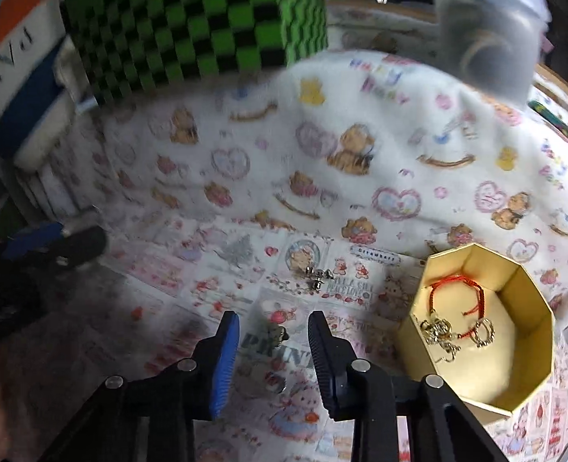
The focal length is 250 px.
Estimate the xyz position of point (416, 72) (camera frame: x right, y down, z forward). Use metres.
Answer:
(0.077, -0.093, 0.108)

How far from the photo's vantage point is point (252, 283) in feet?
0.612

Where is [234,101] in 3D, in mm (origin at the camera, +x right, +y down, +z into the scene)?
(-33, -90, 153)

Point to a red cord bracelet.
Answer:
(452, 292)

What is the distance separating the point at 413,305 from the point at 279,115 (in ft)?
0.468

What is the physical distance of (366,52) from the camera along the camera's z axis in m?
0.152

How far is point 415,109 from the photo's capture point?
0.386 feet

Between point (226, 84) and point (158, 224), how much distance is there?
0.163 m

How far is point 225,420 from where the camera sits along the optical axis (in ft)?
0.376

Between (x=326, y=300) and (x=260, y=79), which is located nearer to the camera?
(x=260, y=79)

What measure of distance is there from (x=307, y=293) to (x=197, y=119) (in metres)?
0.157

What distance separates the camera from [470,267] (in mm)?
162

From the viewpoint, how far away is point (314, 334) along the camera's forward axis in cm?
10.3

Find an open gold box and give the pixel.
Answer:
(534, 304)

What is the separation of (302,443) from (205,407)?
8.9 centimetres

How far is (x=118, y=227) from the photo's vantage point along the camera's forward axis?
0.248 m

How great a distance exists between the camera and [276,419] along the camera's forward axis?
4.52 inches

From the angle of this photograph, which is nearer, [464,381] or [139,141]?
[464,381]

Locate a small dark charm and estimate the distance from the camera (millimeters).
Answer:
(273, 332), 158 millimeters
